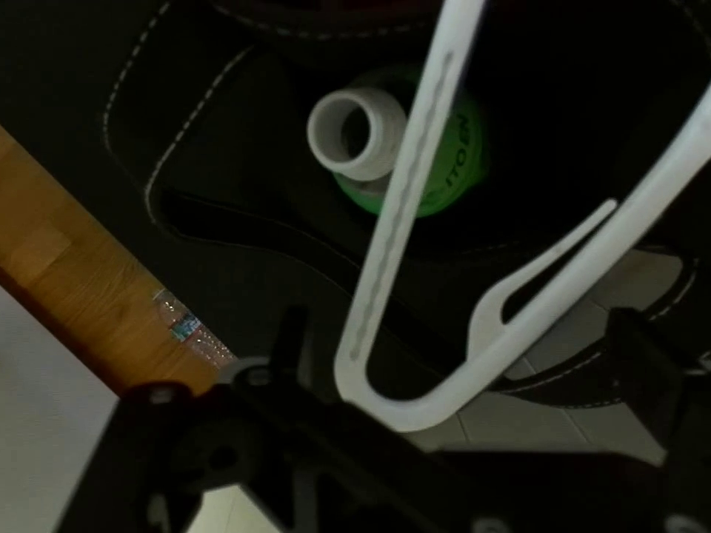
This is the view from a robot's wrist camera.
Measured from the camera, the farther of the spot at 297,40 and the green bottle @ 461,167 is the green bottle @ 461,167.
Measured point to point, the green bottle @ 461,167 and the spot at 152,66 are 11.7 cm apart.
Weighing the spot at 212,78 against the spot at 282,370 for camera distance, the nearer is the spot at 282,370.
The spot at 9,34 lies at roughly 42.3 cm from the camera.
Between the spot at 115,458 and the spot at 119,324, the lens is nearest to the spot at 115,458.
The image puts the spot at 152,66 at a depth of 18.1 cm.
